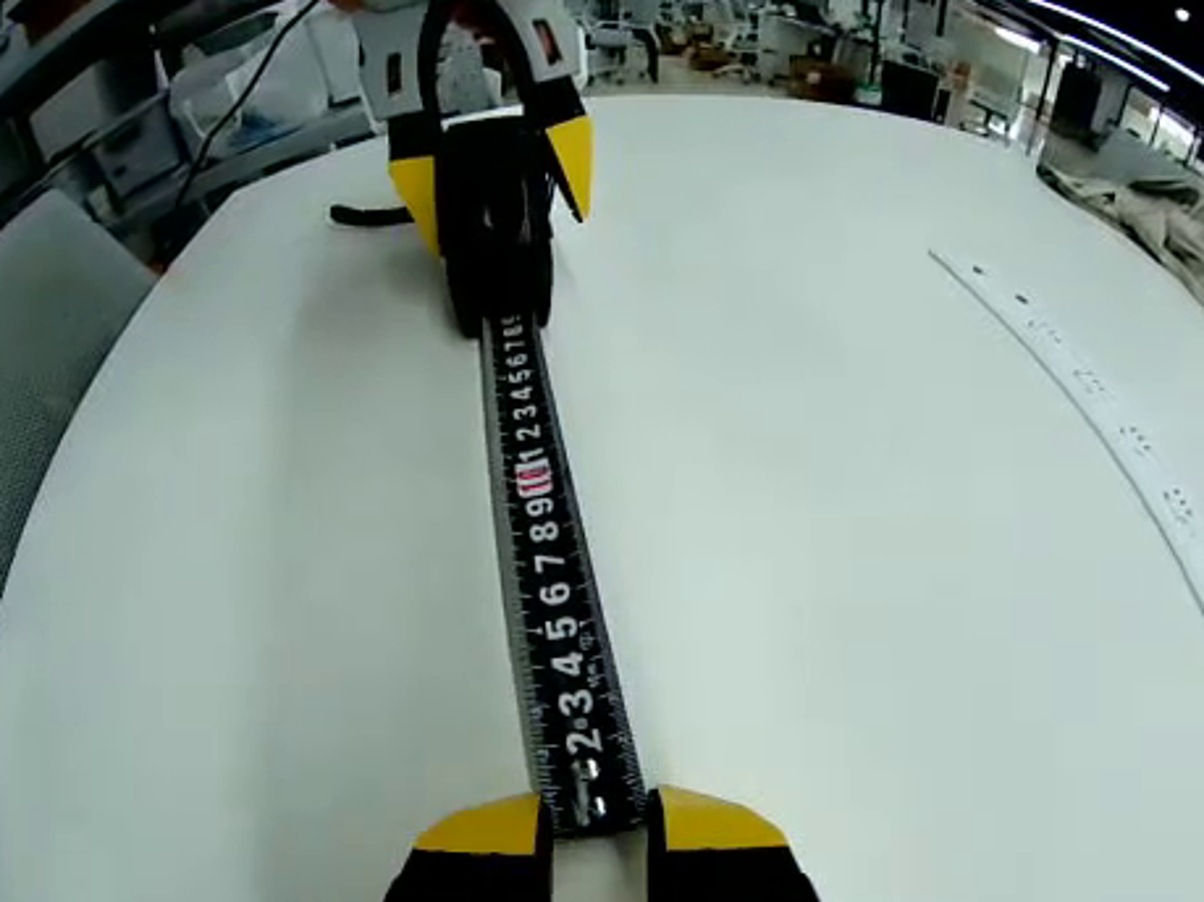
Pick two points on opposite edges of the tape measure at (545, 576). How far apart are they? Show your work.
True size ~ 2.5 cm
Opposite edges: (502, 587), (592, 566)
Apparent size = sqrt((592 - 502)**2 + (587 - 566)**2) = 92 px
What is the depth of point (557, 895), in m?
0.113
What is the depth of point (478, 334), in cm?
22.0
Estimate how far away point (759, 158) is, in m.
0.366
